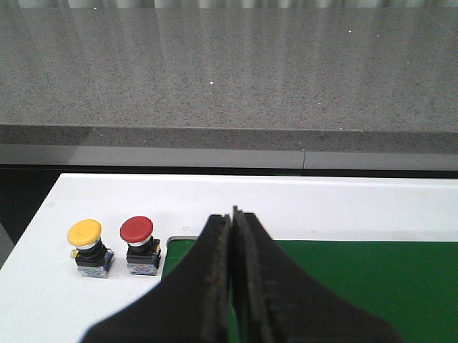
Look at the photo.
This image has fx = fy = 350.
Q1. Is the left half of the image free of the red button at (137, 228)?
A: yes B: no
A1. B

Q2. Someone sees this photo reflected in a mirror. Which half, right or left, should they look at to find the yellow mushroom-head push button at (93, 257)?
A: right B: left
A2. A

